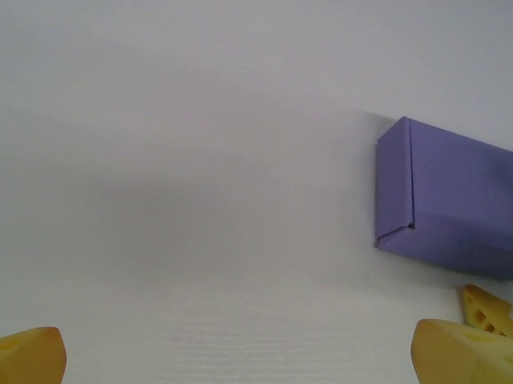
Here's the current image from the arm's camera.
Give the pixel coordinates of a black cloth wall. This photo doesn't show any black cloth wall.
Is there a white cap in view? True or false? false
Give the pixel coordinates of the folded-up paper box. (450, 200)
